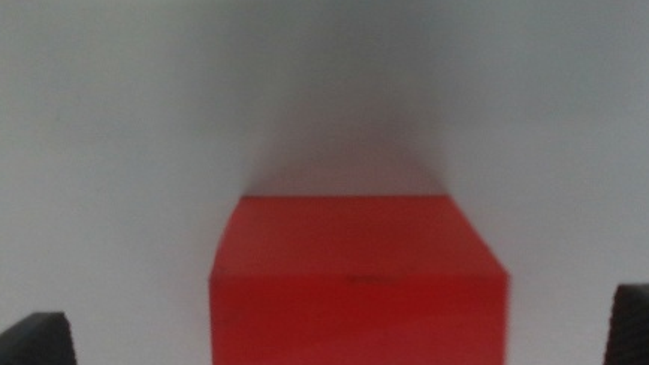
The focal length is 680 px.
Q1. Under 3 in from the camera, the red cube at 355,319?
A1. No

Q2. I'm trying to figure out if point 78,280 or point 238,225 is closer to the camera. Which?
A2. point 238,225

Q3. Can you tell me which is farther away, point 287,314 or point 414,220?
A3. point 414,220

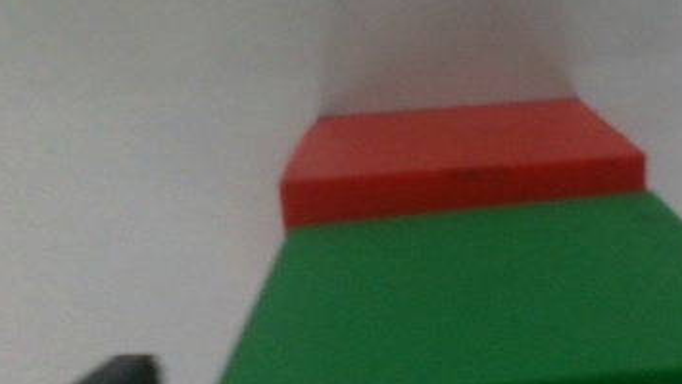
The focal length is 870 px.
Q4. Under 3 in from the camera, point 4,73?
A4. No

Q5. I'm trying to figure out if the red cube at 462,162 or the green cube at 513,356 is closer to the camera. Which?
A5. green cube

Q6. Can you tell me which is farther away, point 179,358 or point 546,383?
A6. point 179,358

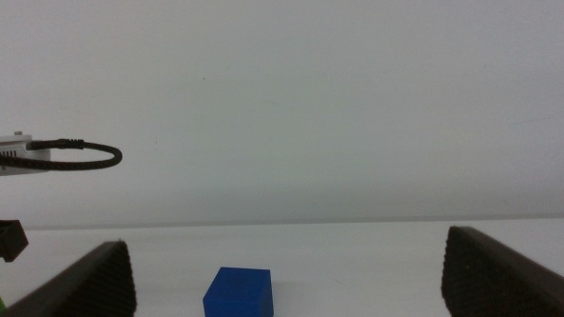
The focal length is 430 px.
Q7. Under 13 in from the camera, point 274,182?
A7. No

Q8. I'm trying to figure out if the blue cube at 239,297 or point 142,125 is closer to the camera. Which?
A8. blue cube at 239,297

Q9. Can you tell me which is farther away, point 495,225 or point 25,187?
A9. point 25,187

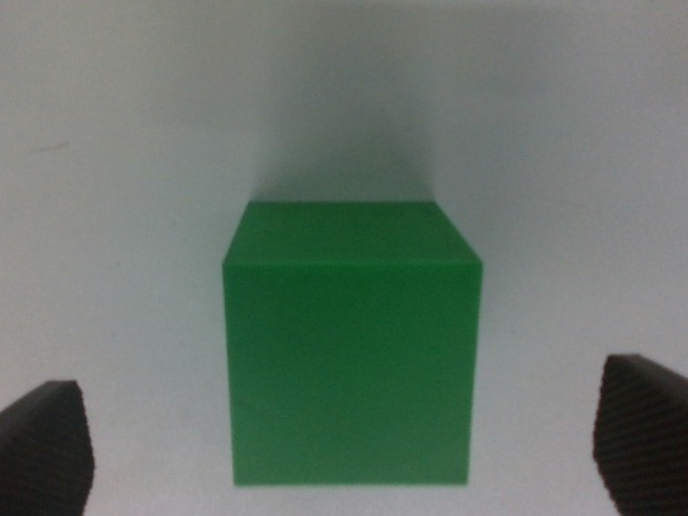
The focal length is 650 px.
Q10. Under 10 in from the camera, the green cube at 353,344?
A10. Yes

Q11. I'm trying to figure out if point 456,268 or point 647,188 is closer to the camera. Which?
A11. point 456,268

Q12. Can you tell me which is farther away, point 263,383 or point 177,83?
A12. point 177,83

